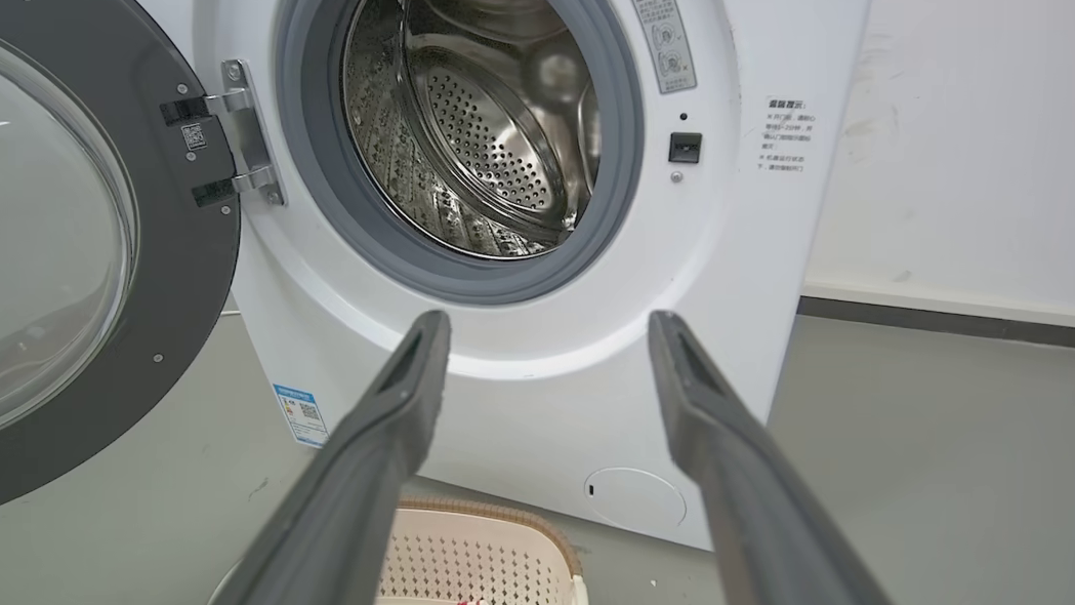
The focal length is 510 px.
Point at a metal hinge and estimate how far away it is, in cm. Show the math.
Pixel: (231, 106)
Opposite edges: (221, 68), (255, 190)
Apparent span = √((255 − 221)² + (190 − 68)²) = 127 px
Physical span ≈ 11.5 cm
Depth = focal length × physical span ÷ apparent span = 510 × 11.5 ÷ 127 = 46.2 cm
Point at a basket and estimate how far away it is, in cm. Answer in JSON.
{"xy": [472, 550], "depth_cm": 52.7}
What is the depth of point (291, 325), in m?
0.603
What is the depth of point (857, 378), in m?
0.851
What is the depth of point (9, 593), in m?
0.599
